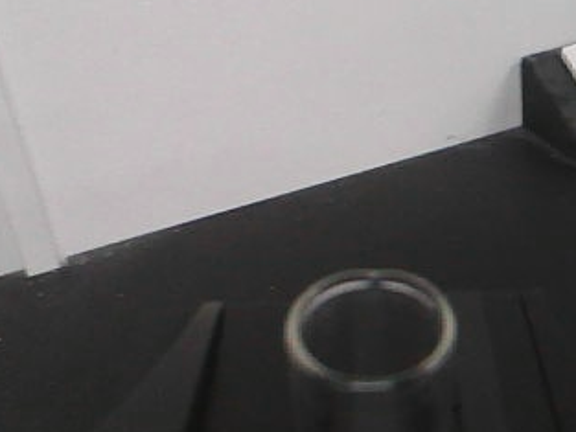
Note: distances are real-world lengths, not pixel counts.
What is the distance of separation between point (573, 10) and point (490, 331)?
73.7cm

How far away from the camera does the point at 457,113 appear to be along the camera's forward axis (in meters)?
0.795

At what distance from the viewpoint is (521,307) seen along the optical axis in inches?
4.48

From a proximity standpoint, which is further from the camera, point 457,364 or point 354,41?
point 354,41

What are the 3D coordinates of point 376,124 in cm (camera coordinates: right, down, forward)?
(7.6, -7.9, 77.5)

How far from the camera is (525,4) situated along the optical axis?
765mm

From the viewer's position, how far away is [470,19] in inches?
29.74

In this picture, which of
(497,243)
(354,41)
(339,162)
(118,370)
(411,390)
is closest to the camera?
(411,390)

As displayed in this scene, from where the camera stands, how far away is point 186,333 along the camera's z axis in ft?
0.377

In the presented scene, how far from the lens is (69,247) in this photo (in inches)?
29.11

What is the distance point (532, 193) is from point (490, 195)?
3.3 cm

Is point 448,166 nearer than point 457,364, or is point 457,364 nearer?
point 457,364

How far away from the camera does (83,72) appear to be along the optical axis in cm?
68.0

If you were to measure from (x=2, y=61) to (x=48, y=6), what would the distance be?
5.1 centimetres

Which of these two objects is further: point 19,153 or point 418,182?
point 418,182

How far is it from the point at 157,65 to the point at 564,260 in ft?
1.091

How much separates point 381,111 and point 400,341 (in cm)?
68.6

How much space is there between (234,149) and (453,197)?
0.182m

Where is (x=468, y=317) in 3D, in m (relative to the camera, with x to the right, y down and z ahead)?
(0.022, 0.013, 0.113)

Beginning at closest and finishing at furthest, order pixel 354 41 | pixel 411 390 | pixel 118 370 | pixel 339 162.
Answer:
pixel 411 390
pixel 118 370
pixel 354 41
pixel 339 162

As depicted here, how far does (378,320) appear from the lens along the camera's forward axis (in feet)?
0.310

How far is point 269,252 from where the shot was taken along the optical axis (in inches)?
27.59

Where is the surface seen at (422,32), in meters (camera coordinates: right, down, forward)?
(0.112, -0.154, 0.748)
